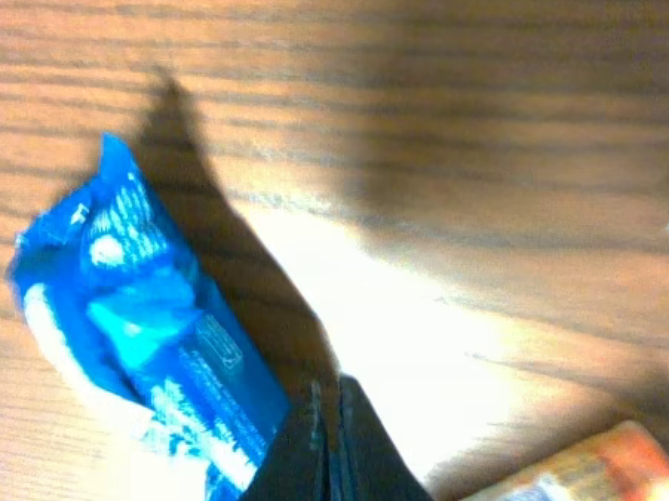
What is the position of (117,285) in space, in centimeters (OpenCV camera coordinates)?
(-5.2, 0.8, 11.5)

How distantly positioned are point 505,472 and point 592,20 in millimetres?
121

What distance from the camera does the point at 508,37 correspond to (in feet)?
0.364

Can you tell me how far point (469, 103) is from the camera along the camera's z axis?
0.380ft

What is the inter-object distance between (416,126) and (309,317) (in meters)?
0.060

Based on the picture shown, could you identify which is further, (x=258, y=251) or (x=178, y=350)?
(x=258, y=251)

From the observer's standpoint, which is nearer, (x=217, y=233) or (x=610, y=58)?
(x=610, y=58)

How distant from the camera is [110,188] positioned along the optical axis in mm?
112

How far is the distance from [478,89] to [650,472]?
0.345 feet

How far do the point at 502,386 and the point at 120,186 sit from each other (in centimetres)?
11.2

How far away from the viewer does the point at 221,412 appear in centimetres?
11.7

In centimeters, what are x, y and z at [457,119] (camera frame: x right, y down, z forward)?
(3.0, -3.2, 11.7)

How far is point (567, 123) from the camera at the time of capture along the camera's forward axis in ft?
0.375

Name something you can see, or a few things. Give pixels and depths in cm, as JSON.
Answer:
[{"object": "blue packet", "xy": [149, 347], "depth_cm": 11.4}, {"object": "orange packet", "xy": [571, 475], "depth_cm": 13.1}]

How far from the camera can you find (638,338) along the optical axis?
0.414 ft

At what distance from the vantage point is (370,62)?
11.6 cm

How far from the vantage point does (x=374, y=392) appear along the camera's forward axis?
141mm
